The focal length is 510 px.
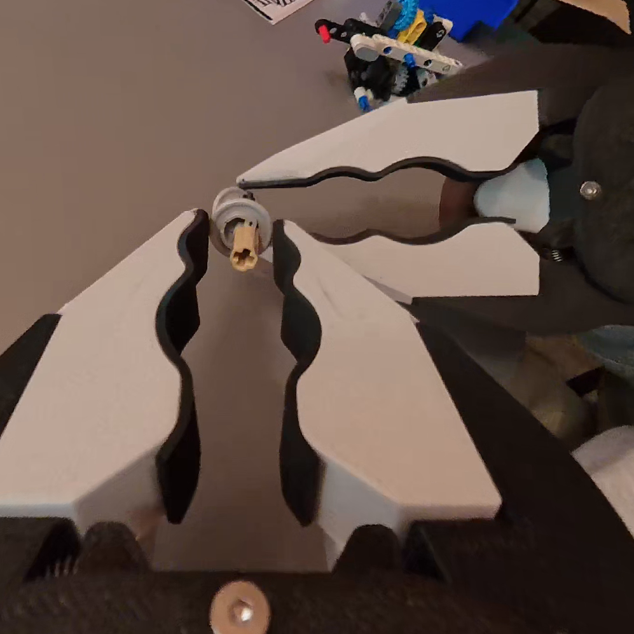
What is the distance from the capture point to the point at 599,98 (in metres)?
0.165

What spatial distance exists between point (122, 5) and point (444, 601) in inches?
12.42

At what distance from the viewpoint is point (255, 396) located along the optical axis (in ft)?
0.626

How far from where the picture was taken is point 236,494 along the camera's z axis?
170 mm

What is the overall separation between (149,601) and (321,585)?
17 mm

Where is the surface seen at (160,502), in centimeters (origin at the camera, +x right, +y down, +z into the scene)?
(-2.2, 2.5, 7.2)

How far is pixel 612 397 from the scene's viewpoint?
31.6 cm

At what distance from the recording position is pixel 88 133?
207mm

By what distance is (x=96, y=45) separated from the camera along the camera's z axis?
0.774 ft

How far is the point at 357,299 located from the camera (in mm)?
102

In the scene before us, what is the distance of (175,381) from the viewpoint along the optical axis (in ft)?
0.262

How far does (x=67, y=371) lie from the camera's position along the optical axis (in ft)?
0.259

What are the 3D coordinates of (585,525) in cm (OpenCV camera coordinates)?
(3.1, 2.4, 7.0)

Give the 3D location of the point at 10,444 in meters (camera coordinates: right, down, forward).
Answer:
(-0.043, 0.017, 0.068)
